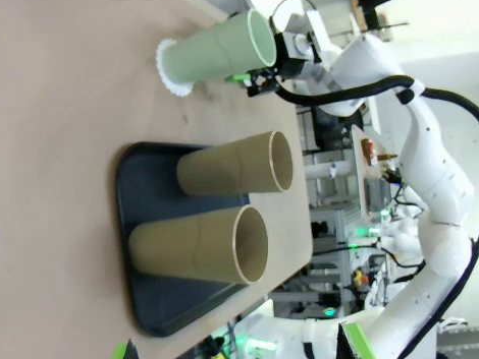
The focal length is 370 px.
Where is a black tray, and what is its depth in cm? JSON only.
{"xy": [168, 303], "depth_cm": 50.6}
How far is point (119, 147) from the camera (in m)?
0.456
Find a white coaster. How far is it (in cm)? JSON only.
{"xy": [179, 88], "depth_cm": 57.6}
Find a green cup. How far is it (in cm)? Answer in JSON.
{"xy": [237, 46], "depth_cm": 47.1}
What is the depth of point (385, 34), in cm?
372.3
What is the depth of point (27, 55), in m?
0.339
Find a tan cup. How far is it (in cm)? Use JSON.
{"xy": [220, 246], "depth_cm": 36.4}
